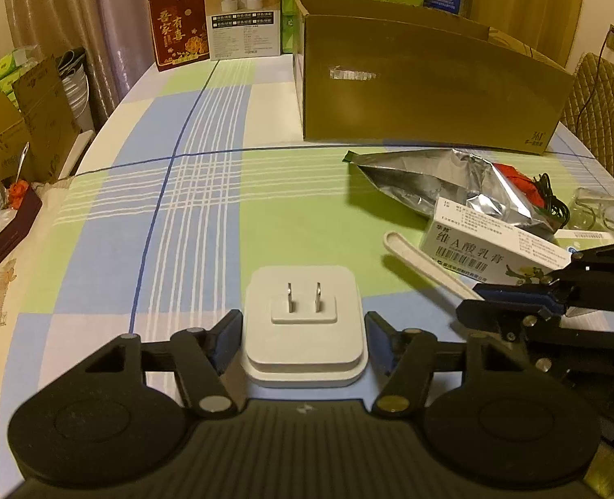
1. The red gift box near (176, 27) vs the big open cardboard box near (433, 86), which is nearer the lens?
The big open cardboard box.
2. What depth does the camera see the white ointment box near (485, 244) at in centimeters?
About 16.8 centimeters.
3. Farther one, the checked tablecloth near (196, 196) or the white plug-in charger near (301, 322)?
The checked tablecloth.
4. depth of the surface at (315, 205)
Measure in centimeters.
About 23.7 centimeters.
5. Which is the more distant of the surface at (383, 340) and the surface at (365, 23)?
The surface at (365, 23).
